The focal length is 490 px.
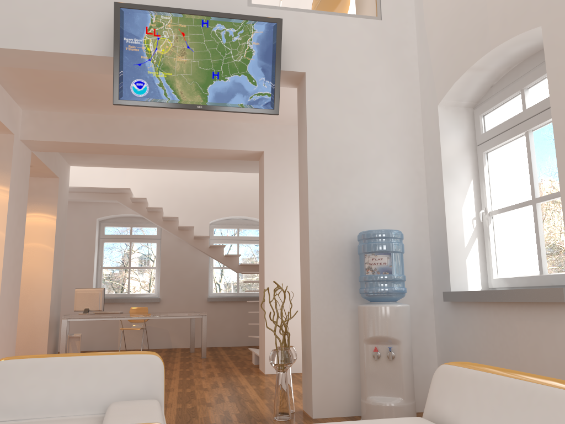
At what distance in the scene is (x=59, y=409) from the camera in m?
2.53

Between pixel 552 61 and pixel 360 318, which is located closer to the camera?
pixel 552 61

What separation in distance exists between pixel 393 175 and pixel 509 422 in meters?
2.93

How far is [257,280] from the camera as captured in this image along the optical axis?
12557 millimetres

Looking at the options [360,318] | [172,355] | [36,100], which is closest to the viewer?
[360,318]

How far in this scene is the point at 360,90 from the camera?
4.55 meters

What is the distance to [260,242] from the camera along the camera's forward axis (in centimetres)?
694

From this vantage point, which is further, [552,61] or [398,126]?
[398,126]

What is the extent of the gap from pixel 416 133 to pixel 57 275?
6.48 m

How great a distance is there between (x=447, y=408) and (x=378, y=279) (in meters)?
1.75

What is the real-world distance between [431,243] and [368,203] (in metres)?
0.67

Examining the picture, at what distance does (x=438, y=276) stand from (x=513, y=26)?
2.05 meters

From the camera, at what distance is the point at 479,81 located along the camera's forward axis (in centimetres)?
404

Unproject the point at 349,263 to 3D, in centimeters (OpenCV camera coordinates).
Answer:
(58, 45, 423)

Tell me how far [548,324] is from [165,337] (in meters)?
8.21

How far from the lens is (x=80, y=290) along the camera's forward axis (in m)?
8.08

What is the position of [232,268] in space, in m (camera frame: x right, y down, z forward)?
(-0.99, 1.12, 9.73)

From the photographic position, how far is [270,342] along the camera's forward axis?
252 inches

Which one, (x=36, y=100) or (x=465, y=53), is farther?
(x=36, y=100)

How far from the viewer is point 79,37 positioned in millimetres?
4126

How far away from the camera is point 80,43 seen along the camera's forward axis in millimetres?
4119

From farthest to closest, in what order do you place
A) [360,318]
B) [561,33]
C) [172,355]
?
[172,355]
[360,318]
[561,33]

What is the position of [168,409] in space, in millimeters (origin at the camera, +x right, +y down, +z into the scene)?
(-1013, 1753, 4349)
